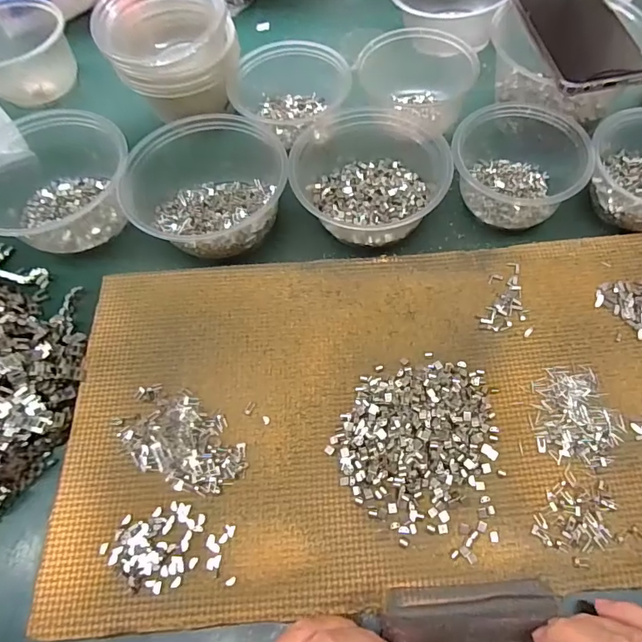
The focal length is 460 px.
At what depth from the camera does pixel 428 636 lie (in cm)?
26.3

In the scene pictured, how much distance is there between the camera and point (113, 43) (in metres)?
0.443

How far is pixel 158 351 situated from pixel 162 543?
143 mm

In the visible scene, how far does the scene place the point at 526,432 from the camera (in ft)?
1.024

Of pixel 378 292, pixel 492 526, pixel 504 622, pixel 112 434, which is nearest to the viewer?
pixel 504 622

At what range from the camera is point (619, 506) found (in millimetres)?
279

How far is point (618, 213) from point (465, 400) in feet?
0.730

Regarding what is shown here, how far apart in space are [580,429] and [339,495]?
17.7cm

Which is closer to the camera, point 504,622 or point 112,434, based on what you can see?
point 504,622

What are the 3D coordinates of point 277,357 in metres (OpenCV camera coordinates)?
(-0.032, 0.030, 0.366)

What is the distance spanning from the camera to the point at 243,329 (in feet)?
1.251

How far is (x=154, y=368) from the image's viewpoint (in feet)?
1.227

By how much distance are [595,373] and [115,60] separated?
48.0 centimetres

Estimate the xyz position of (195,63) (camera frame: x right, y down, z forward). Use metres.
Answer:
(-0.109, -0.231, 0.436)

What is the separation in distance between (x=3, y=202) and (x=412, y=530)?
1.427ft

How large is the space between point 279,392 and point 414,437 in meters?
0.107

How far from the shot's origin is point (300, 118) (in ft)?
1.574

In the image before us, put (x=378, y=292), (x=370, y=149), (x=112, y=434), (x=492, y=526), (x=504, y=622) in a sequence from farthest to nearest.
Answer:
(x=370, y=149), (x=378, y=292), (x=112, y=434), (x=492, y=526), (x=504, y=622)

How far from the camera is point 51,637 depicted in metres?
0.293

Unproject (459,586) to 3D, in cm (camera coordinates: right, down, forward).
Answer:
(8.7, 16.7, 27.4)

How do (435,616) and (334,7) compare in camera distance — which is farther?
(334,7)

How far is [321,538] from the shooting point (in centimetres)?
29.7

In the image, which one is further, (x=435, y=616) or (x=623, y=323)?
(x=623, y=323)
